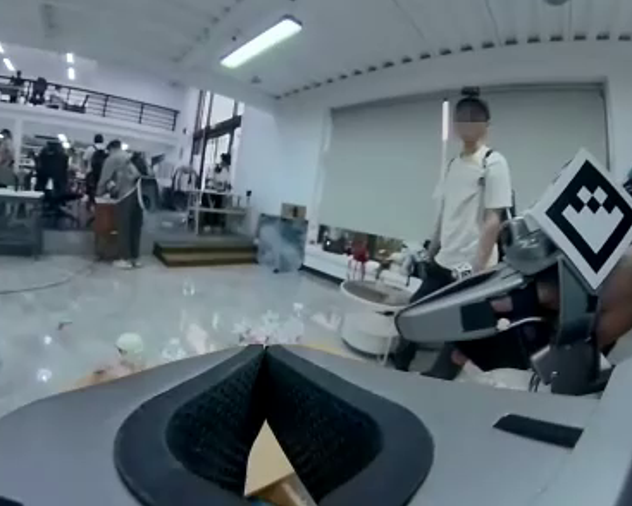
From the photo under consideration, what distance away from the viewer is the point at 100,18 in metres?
1.530

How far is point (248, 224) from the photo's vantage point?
4.734 meters

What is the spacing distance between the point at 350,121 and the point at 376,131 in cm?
47.1

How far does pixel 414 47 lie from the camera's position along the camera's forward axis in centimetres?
234.8

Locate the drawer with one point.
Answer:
(285, 499)

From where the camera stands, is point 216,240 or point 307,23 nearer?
point 307,23

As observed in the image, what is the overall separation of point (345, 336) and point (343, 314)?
657mm

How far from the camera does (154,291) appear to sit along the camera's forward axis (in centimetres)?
218.6

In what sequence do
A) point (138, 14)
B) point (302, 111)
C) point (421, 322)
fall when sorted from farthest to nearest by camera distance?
point (302, 111), point (138, 14), point (421, 322)

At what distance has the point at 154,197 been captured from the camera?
2571 mm

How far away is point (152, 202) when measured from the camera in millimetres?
2572

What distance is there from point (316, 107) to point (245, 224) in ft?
8.095

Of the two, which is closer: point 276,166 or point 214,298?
point 214,298

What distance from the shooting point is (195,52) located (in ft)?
7.982

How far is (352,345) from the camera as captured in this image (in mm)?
2007

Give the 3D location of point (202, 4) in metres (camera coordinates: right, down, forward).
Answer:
(-0.983, -2.404, 1.688)

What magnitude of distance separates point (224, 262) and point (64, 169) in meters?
2.723

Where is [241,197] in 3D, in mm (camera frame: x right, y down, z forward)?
(-1354, -1034, 4614)
